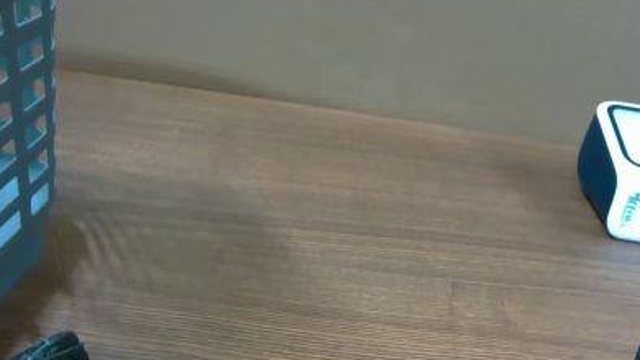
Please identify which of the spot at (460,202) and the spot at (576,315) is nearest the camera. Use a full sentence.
Between the spot at (460,202) and the spot at (576,315), the lens is nearest to the spot at (576,315).
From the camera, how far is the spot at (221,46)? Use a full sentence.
The camera sees the spot at (221,46) at a depth of 611 millimetres.
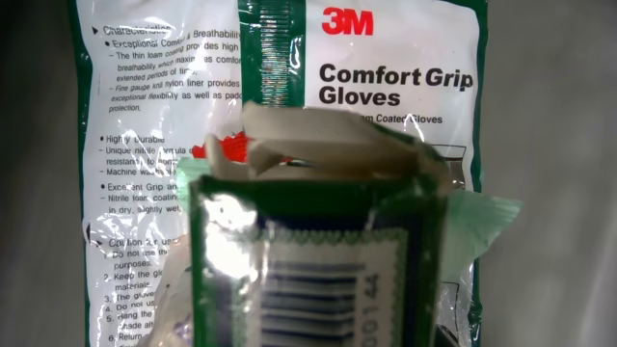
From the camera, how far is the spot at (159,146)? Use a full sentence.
The camera sees the spot at (159,146) at a depth of 98 millimetres.
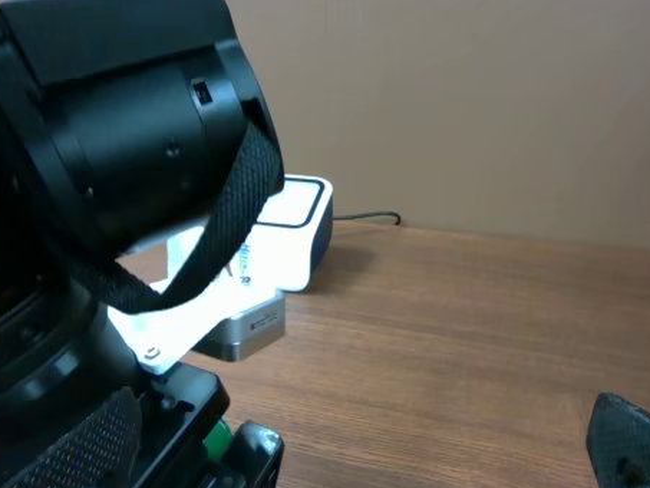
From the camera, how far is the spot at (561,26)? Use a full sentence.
The camera sees the spot at (561,26) at a depth of 480 millimetres.
